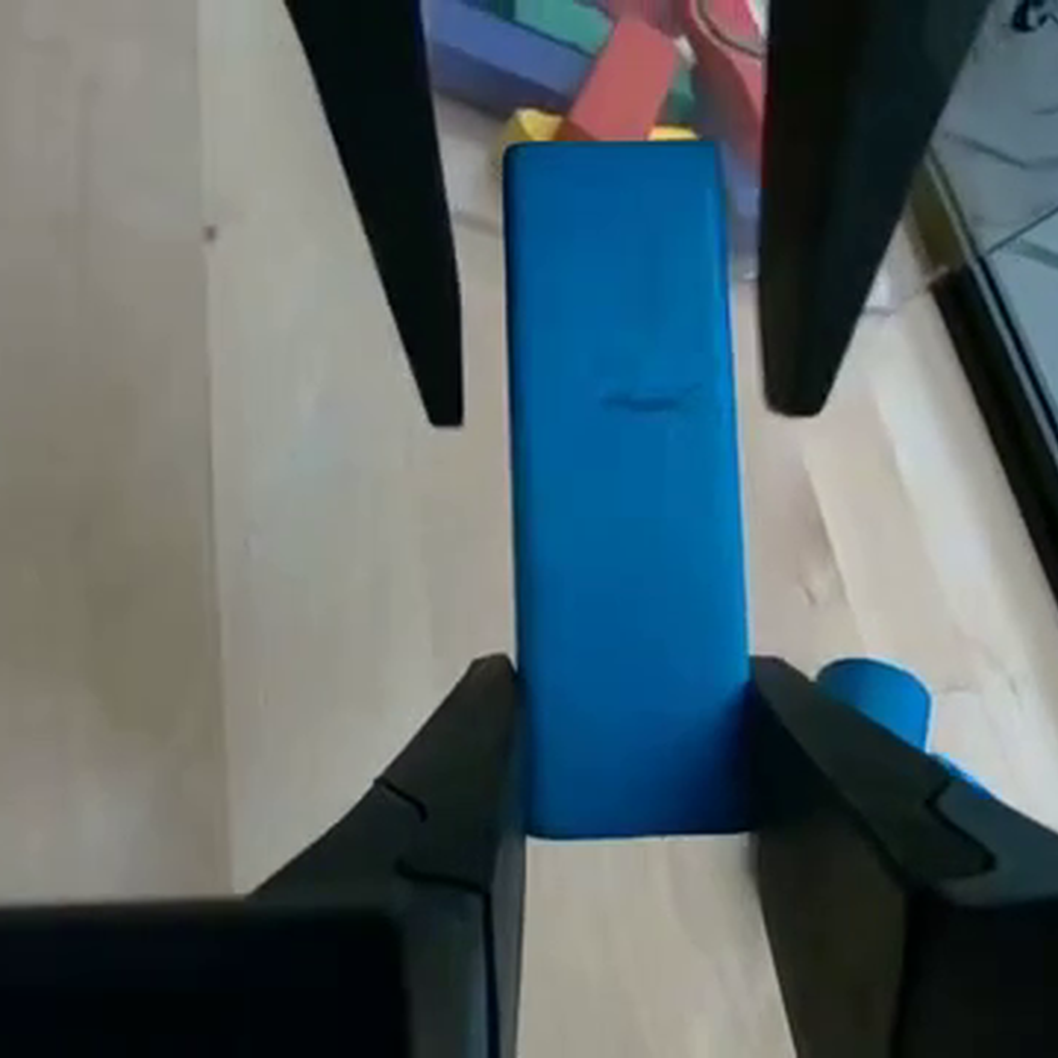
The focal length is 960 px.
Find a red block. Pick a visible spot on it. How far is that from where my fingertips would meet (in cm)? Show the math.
Where the fingertips would meet: pixel (628, 695), depth ≈ 10.9 cm
Red block: pixel (615, 113), depth ≈ 27.9 cm
Forward = object depth - fingertip depth = 27.9 - 10.9 = 17.0 cm
Right of the fingertips ≈ 1.3 cm
Down from the fingertips ≈ -14.1 cm
Distance = √(forward² + right² + down²) = √(17.0² + 1.3² + (-14.1)²) = 22.1 cm
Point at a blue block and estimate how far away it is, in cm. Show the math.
Location: (627, 468)
Edges: (610, 144), (641, 837)
Apparent size = √((641 - 610)² + (837 - 144)²) = 694 px
Real size ≈ 7.4 cm
Distance = focal length · real size / apparent size = 960 · 7.4 / 694 = 10.2 cm
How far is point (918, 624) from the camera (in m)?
0.304
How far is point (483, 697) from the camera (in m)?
0.093
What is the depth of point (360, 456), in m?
0.224
